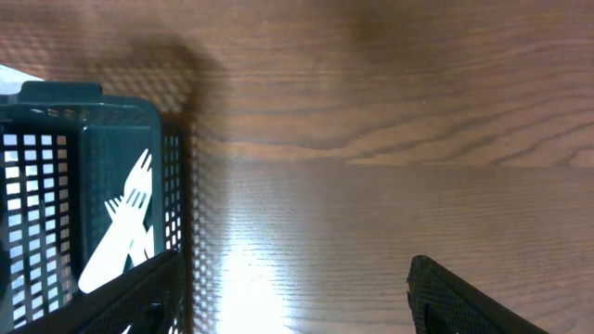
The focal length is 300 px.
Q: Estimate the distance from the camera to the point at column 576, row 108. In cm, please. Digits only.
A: 29.1
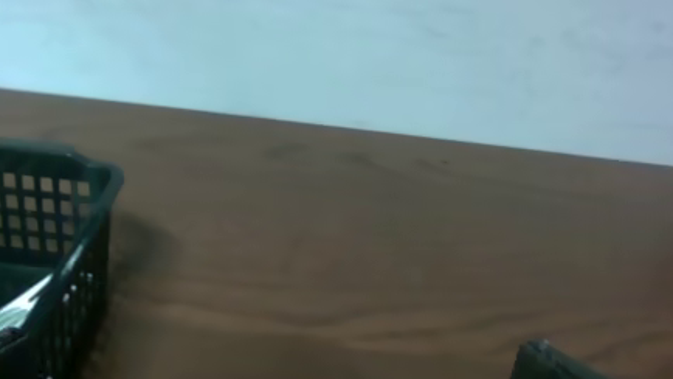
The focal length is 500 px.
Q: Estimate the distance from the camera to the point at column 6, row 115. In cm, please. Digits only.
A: 51.0
